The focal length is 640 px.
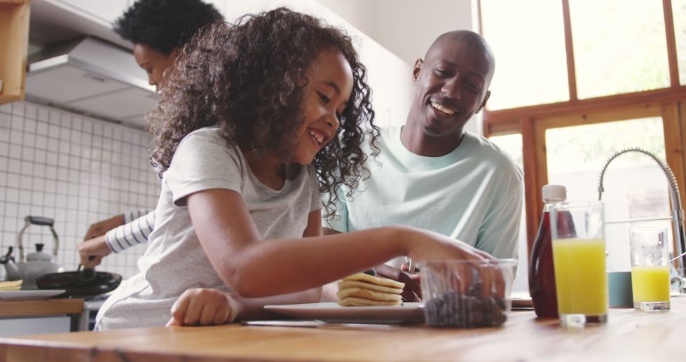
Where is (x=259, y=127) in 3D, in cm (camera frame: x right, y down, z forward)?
(-14, -9, 109)

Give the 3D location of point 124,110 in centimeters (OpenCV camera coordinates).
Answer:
(-92, -30, 268)

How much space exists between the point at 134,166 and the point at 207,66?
1.87 m

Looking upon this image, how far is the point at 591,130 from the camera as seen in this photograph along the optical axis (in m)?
4.00

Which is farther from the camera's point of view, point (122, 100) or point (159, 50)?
point (122, 100)

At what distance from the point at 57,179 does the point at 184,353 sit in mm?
2372

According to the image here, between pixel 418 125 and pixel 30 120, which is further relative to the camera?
pixel 30 120

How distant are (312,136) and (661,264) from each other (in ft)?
2.15

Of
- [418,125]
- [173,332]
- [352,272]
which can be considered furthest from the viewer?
[418,125]

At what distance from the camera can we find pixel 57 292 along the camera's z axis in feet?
6.50

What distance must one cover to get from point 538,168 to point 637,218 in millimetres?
670

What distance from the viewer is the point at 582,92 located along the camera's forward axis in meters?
4.04

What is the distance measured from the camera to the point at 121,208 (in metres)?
2.85

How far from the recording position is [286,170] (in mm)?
1216

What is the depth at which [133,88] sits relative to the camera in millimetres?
2374

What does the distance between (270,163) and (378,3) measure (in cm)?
378

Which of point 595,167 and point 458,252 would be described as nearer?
point 458,252

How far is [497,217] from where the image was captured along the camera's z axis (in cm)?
175

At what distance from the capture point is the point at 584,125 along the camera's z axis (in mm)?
4017

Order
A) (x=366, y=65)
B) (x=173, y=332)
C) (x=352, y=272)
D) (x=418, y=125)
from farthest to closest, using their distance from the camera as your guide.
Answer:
1. (x=366, y=65)
2. (x=418, y=125)
3. (x=352, y=272)
4. (x=173, y=332)

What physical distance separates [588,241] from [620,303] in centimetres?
67

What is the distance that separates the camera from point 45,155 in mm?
2533

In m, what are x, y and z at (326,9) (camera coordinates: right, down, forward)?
(-0.09, -0.97, 3.60)
